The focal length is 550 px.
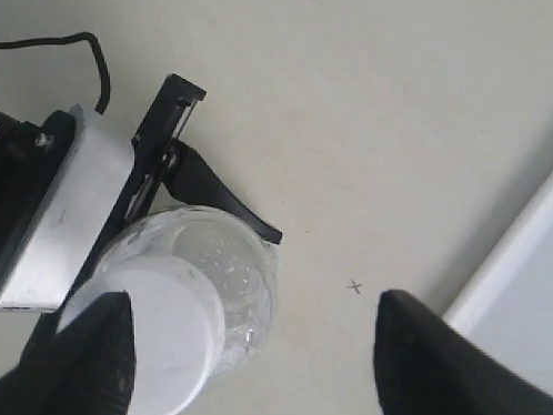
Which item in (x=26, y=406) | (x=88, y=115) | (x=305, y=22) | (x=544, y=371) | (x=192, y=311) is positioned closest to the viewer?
(x=26, y=406)

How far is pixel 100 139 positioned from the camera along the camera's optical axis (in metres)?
0.18

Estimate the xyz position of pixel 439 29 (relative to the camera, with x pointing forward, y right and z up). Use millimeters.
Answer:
(352, 103, 114)

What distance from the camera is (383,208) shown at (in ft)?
1.15

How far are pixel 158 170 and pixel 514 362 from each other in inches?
9.29

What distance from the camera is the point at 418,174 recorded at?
1.141ft

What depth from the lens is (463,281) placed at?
0.34m

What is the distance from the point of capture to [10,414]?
0.07 meters

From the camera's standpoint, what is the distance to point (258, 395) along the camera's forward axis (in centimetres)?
35.2

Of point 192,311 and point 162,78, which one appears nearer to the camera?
point 192,311

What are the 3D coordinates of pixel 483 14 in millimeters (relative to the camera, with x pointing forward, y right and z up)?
(349, 130, 122)

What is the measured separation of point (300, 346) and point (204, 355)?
0.22 meters

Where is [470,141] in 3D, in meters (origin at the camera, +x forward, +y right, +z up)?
(0.345, 0.120, 0.041)

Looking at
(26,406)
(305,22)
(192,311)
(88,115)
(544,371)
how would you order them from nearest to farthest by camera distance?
(26,406) → (192,311) → (88,115) → (544,371) → (305,22)

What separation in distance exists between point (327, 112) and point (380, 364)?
0.26 meters

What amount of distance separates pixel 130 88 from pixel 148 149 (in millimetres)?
153

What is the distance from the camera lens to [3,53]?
1.286ft

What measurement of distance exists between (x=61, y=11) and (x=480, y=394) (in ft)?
1.30

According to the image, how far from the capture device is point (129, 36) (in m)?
0.38

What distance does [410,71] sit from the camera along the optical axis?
0.35m

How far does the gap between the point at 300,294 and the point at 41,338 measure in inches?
6.24

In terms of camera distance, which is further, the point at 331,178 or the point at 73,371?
the point at 331,178

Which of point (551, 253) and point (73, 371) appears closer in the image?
point (73, 371)
